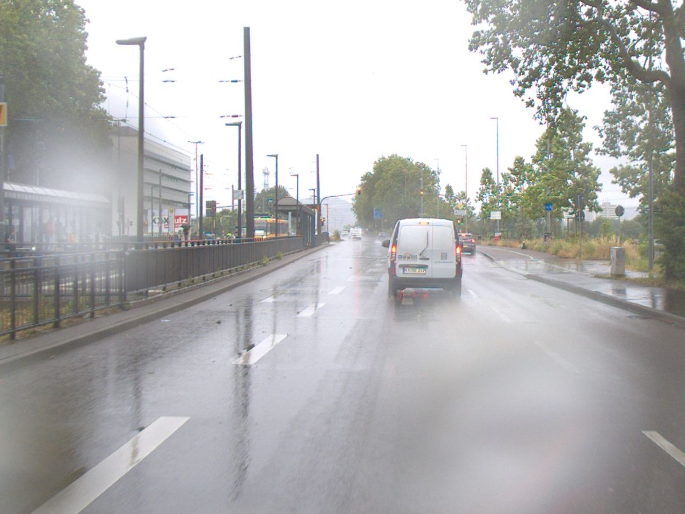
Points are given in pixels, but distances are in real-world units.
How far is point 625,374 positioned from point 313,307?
29.4ft

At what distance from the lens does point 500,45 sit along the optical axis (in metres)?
31.0

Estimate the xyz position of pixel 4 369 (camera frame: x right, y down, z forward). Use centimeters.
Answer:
(-341, 107, 979)

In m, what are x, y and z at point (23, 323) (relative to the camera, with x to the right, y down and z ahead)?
(-4.29, 0.85, 13.07)

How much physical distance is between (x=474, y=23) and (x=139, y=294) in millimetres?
17805

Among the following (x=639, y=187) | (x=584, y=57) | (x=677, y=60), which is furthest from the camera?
(x=639, y=187)

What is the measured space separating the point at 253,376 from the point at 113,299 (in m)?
6.25

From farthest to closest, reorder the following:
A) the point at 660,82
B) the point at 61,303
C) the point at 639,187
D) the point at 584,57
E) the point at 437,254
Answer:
1. the point at 639,187
2. the point at 584,57
3. the point at 660,82
4. the point at 437,254
5. the point at 61,303

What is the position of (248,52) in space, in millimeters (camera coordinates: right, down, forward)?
(-3572, -7454, 35707)

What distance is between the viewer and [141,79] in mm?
17467

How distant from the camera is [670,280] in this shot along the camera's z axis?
24051 mm

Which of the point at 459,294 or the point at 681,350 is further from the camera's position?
the point at 459,294

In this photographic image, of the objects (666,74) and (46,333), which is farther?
(666,74)

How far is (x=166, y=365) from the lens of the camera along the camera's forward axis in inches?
409

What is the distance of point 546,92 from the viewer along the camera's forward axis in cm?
3074

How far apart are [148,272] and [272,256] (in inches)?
838

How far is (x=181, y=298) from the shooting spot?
18.1 meters

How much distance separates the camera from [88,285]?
47.1ft

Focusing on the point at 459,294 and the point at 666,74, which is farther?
the point at 666,74

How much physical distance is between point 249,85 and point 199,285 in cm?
1588

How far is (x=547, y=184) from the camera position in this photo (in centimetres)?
5684

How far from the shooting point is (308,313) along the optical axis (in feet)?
55.6

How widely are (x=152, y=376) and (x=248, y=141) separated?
87.4ft
